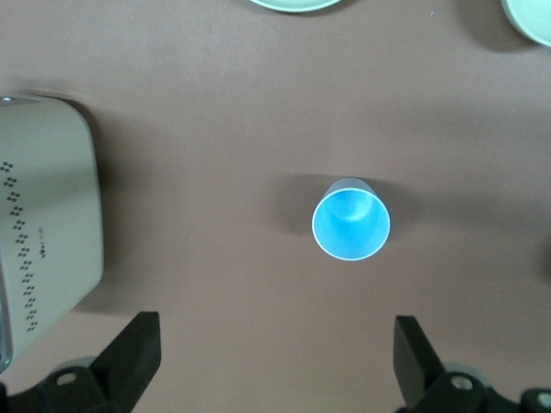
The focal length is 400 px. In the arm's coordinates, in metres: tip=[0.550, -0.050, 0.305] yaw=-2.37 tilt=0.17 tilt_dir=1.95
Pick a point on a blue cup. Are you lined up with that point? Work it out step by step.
Blue cup: pixel (351, 223)
Where the gripper would land: (311, 174)
Error right in the picture ≈ 0.047 m
Error up in the picture ≈ -0.058 m
Picture right, in the arm's axes = (cos(yaw), sin(yaw)) = (cos(-2.37), sin(-2.37)) = (-0.717, -0.697)
Picture up, in the arm's axes = (-sin(yaw), cos(yaw)) = (0.697, -0.717)
Move = error right × picture right + error up × picture up = 0.047 × (-0.717, -0.697) + (-0.058) × (0.697, -0.717) = (-0.074, 0.009) m
Goal = tip + move = (0.550, -0.050) + (-0.074, 0.009) = (0.476, -0.041) m
Length of the move = √((-0.074)² + 0.009²) = 0.075 m
Lined up (within 0.02 m)? 0.075 ≥ 0.02, so no
